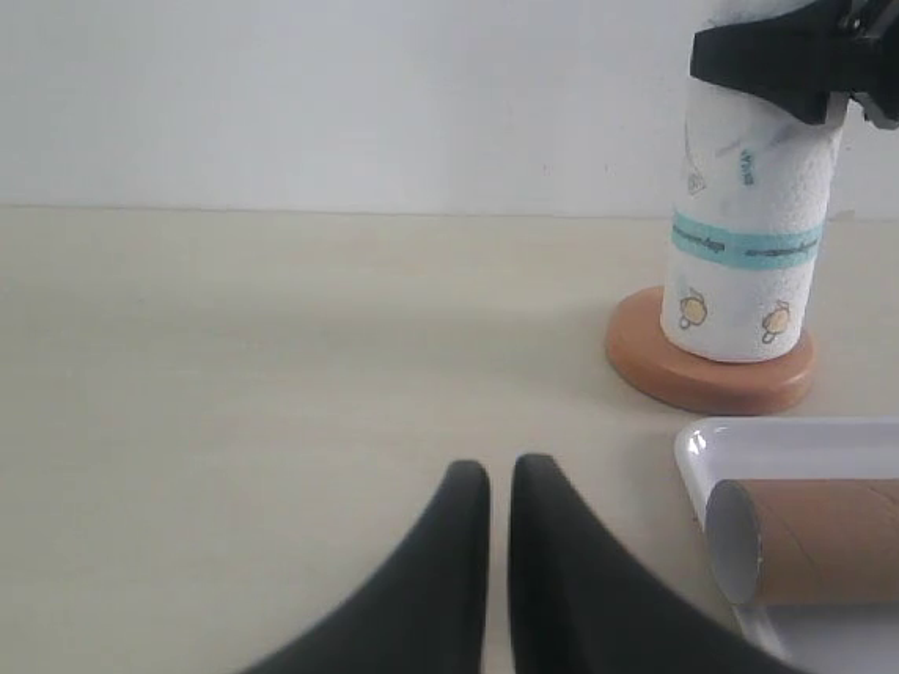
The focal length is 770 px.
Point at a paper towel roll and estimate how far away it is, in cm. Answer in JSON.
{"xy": [759, 165], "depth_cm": 37.4}
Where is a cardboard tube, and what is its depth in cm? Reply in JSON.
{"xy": [822, 541], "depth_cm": 29.9}
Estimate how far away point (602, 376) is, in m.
0.48
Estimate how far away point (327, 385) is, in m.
0.46
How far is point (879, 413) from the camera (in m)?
0.46
